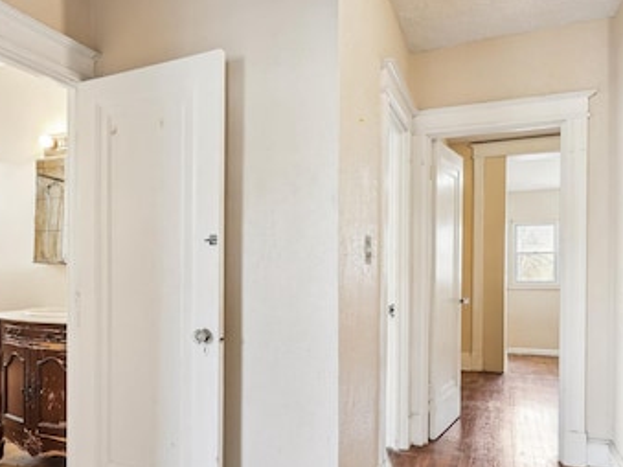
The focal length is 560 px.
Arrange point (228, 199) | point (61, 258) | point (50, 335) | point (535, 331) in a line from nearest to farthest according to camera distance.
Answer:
point (228, 199) < point (50, 335) < point (61, 258) < point (535, 331)

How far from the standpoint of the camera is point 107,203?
2.40m

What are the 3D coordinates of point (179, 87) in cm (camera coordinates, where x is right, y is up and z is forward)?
(-55, 60, 228)

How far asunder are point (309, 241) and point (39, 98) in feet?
8.43

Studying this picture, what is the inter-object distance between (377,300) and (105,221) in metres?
1.38

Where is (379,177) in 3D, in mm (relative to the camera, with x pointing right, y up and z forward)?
(317, 274, 2914)

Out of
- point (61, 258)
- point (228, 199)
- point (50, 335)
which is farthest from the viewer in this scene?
point (61, 258)

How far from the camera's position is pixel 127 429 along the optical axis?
231 centimetres

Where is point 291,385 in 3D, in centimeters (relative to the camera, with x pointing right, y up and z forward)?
(-9, -61, 222)

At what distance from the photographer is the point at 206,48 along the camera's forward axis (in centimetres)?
241

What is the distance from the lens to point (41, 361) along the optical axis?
279 cm

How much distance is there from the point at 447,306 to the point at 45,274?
9.57ft

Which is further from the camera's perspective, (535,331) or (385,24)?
(535,331)

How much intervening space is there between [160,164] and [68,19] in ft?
2.90

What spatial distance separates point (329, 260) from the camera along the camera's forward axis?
2.20 m

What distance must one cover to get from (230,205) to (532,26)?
2469 millimetres

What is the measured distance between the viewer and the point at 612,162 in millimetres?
3613

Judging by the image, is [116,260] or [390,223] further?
[390,223]

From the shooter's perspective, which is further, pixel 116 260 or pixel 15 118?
pixel 15 118

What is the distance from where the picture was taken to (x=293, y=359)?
2.22 meters

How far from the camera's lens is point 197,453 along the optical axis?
7.07 ft

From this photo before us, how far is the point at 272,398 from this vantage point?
7.34 feet

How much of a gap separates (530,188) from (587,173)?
6.01 m
